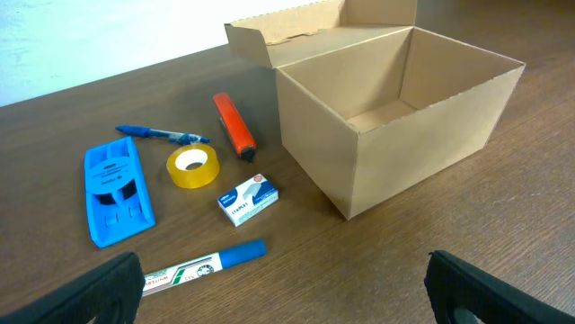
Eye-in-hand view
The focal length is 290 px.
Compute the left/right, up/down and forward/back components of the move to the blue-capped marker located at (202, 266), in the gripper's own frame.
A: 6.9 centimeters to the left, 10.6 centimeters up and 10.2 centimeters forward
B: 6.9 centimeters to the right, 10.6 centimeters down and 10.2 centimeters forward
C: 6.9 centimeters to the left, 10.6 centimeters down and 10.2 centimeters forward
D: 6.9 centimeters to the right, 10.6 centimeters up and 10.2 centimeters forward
C
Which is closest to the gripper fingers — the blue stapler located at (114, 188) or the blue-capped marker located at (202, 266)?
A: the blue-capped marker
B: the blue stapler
A
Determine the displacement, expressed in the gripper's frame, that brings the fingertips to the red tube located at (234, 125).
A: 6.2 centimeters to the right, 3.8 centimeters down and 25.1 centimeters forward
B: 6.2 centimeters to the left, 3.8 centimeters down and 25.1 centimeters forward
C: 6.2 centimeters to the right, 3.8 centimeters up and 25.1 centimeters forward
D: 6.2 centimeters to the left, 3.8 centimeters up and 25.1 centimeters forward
B
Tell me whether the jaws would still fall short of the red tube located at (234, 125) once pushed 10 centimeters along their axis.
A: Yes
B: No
A
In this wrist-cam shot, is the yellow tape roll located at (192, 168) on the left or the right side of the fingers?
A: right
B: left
B
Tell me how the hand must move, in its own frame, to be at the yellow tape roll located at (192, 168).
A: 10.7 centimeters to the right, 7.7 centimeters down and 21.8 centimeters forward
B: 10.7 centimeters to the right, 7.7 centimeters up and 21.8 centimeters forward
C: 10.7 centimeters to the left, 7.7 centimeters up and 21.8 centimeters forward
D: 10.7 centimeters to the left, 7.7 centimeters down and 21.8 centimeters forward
D
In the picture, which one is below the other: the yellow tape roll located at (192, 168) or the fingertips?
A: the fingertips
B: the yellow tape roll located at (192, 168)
A
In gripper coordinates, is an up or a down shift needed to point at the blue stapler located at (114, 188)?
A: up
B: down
B
